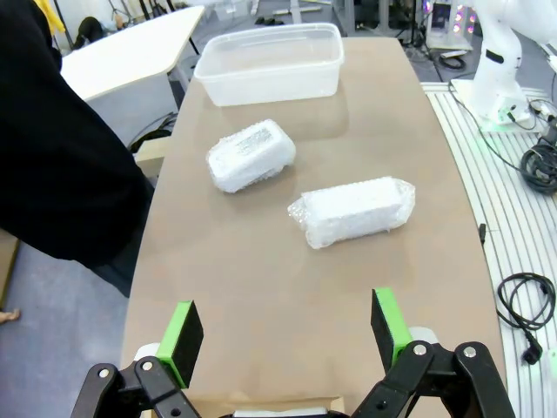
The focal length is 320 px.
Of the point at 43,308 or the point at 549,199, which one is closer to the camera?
the point at 549,199

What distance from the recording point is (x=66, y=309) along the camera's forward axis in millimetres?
1511

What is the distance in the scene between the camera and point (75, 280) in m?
1.605

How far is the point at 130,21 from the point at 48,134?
406.1 centimetres

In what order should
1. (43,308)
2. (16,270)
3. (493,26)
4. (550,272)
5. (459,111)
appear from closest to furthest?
(550,272) < (493,26) < (459,111) < (43,308) < (16,270)

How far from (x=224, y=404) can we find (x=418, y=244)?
0.380 meters

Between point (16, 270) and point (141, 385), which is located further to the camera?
point (16, 270)

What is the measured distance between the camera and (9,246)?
1.727 m

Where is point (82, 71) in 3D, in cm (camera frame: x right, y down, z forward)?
(-86.2, -61.6, 108.2)

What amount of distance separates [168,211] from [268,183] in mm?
199

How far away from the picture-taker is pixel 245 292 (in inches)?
18.62

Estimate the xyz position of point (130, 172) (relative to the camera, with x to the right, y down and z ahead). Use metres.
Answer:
(-0.346, -0.094, 0.664)

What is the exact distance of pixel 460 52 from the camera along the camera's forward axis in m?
2.136

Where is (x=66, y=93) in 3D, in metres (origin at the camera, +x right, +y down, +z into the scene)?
(-0.397, -0.223, 0.460)

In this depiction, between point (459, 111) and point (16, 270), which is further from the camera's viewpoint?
point (16, 270)

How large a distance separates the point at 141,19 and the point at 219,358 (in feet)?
14.395

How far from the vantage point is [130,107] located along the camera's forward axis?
7.797 ft

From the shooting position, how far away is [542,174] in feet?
2.000

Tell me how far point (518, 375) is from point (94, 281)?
1.934 meters

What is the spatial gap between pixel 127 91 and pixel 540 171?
3.008 metres

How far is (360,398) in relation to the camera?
368mm

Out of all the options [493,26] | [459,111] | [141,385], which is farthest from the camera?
[459,111]

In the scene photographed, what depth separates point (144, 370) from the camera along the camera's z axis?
0.089 metres
